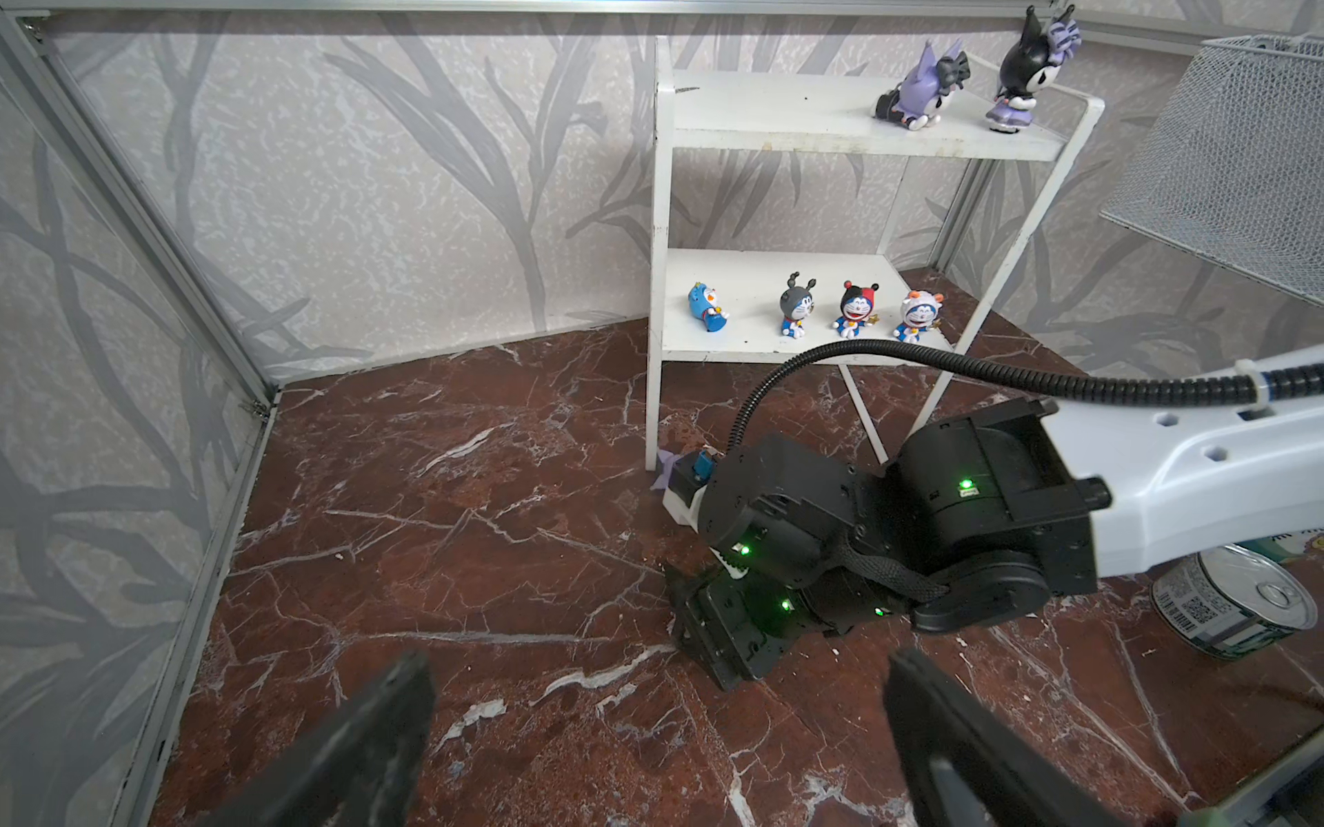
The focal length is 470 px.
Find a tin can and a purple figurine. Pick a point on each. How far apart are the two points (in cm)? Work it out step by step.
Tin can: at (1211, 613), depth ≈ 40.5 cm
Purple figurine: at (1031, 64), depth ≈ 30.0 cm
Difference in the image plane ≈ 44.6 cm
Depth difference = 40.5 − 30.0 = 10.5 cm
Total distance = √(difference in the image plane² + depth difference²) = √(44.6² + 10.5²) = 45.8 cm
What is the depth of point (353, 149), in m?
0.532
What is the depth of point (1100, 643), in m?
0.422
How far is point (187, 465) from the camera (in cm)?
50.9
